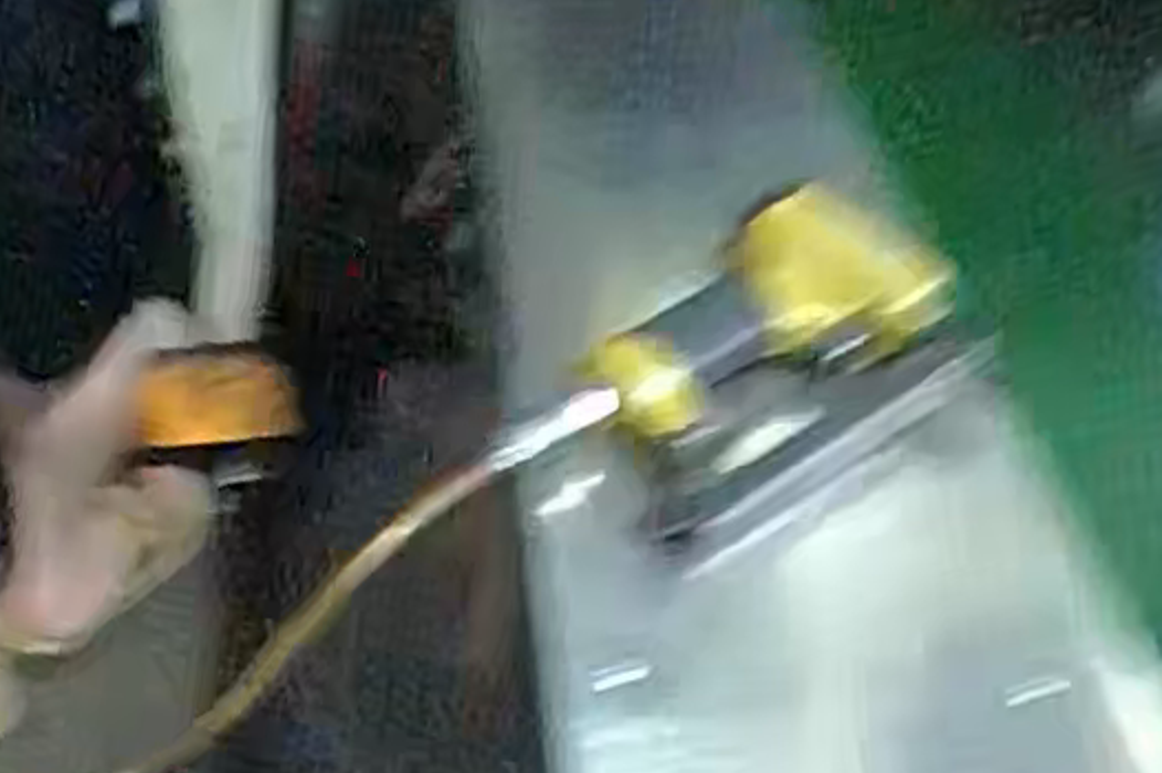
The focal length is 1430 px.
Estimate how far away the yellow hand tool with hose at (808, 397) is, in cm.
61.6
